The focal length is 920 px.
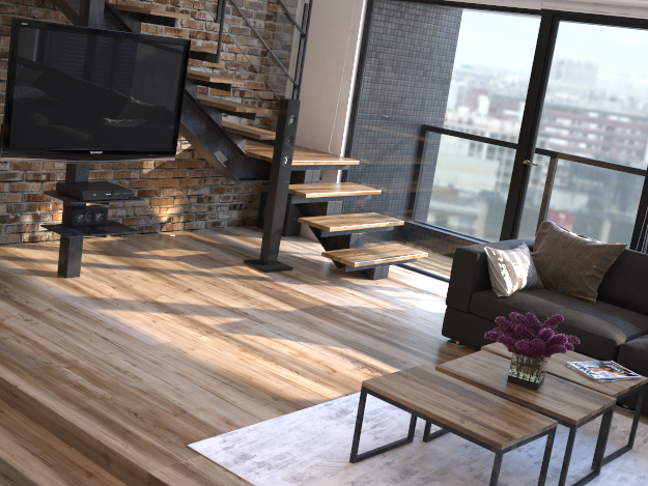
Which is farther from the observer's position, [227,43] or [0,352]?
[227,43]

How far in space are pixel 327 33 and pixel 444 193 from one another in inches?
66.3

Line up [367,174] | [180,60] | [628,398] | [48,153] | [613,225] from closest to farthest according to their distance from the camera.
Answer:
[628,398]
[48,153]
[180,60]
[613,225]
[367,174]

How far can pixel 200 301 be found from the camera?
219 inches

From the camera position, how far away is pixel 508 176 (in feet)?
21.4

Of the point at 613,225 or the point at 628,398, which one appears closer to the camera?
the point at 628,398

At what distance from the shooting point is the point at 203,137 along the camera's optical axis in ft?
21.7

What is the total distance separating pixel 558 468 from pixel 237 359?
1668 mm

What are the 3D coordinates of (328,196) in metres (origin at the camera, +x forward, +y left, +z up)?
(6.73, -0.03, 0.34)

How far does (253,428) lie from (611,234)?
3.22 meters

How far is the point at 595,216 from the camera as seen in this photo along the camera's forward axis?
242 inches

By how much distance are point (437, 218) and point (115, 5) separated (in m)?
2.80

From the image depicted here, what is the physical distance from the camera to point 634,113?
592cm

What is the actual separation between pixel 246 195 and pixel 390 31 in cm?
182

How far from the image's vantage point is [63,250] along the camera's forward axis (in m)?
5.62

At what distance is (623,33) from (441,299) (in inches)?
83.8

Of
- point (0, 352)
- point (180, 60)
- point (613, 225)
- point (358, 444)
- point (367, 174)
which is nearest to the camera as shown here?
point (358, 444)

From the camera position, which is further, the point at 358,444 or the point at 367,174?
the point at 367,174

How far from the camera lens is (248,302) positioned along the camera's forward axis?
224 inches

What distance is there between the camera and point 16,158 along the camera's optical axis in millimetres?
5015

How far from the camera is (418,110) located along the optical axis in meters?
7.00

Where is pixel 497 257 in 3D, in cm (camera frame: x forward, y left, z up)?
(527, -99, -8)

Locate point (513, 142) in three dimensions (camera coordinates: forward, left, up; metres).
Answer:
(6.49, -1.34, 0.71)
